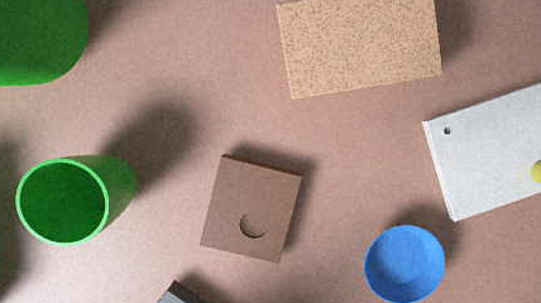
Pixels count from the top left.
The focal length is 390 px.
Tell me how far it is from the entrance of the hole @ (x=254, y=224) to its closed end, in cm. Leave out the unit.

0.4

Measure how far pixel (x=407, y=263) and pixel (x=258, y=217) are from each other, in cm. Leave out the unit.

11.3

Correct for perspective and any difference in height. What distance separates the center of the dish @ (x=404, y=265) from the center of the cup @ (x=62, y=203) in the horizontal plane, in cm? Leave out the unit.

21.0

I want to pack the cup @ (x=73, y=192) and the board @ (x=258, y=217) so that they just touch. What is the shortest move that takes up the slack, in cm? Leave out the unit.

4.9

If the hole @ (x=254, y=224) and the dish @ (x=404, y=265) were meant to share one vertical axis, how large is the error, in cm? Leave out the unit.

10.7

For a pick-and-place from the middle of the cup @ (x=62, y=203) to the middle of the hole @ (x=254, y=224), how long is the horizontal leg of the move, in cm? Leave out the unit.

10.4

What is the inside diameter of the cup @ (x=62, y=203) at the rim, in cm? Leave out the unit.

4.5

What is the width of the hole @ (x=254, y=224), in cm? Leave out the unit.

1.9

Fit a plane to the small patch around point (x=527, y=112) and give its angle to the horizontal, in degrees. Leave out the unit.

0

